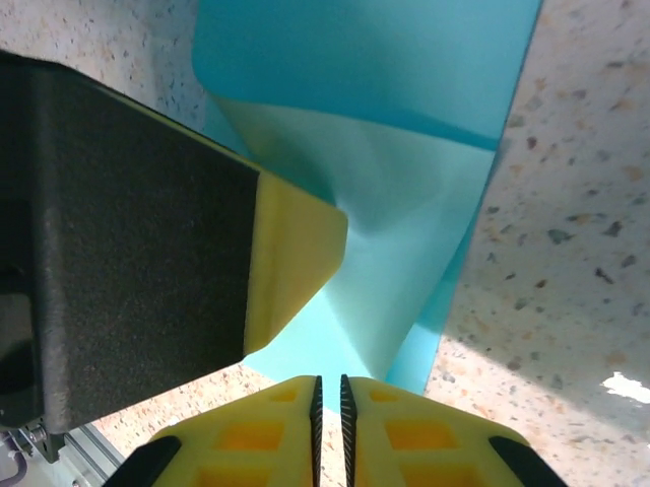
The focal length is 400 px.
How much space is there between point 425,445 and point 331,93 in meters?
0.087

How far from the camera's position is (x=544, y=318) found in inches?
3.64

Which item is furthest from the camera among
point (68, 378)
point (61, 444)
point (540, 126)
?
point (61, 444)

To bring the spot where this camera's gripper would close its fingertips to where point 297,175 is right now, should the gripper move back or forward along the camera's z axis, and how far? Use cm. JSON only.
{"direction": "forward", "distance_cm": 2.8}

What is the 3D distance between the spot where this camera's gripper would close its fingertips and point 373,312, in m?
0.032

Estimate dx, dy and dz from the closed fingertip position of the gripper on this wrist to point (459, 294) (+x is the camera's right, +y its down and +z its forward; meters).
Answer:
(0.033, -0.022, 0.009)

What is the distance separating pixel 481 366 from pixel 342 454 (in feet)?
0.219

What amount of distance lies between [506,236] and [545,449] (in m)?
0.056

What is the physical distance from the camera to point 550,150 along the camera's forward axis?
0.083 meters

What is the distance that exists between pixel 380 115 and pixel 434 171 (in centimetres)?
2.0

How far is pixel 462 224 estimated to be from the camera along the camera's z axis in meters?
0.097

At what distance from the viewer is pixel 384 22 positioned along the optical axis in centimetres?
9.5

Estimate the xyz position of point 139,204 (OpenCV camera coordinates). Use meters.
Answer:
(-0.029, -0.007, 0.061)

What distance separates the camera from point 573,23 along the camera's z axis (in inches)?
2.98

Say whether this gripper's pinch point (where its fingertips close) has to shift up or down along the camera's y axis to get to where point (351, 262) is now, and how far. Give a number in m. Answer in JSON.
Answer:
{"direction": "up", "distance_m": 0.030}

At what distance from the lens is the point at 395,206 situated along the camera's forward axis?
10.6cm

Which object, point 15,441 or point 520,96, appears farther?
point 15,441

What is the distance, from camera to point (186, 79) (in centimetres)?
13.7

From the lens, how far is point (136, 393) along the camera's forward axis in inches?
2.69

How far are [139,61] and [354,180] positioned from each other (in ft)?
0.330

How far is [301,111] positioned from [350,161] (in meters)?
0.022

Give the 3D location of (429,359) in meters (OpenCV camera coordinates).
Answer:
(0.029, 0.032, 0.112)

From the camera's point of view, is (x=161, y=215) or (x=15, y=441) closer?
(x=161, y=215)

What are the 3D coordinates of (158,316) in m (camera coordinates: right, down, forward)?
(-0.028, 0.011, 0.066)

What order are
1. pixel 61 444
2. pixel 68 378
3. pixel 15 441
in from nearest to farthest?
1. pixel 68 378
2. pixel 61 444
3. pixel 15 441

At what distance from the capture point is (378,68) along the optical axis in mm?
99

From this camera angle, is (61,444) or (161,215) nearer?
(161,215)
